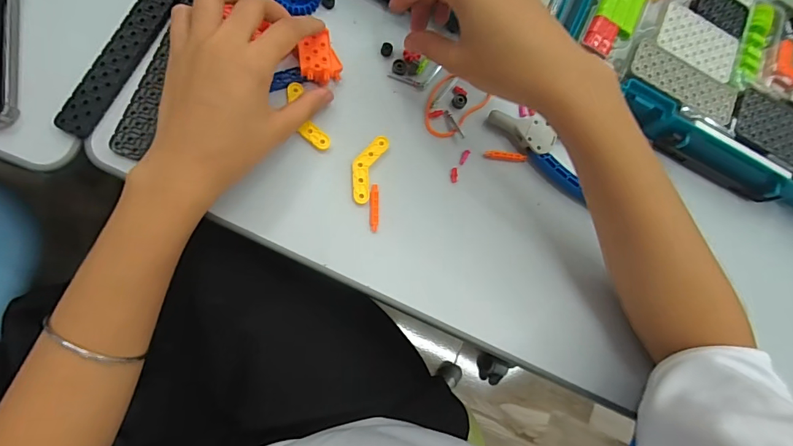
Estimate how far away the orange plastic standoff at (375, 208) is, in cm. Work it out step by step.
Opposite edges: (374, 184), (374, 232)
Real size ≈ 3.9 cm
Size in the image = 232 - 184 = 48 px
Focal length ≈ 430 px
Distance = focal length * real size / size in the image = 430 * 3.9 / 48 = 34.9 cm
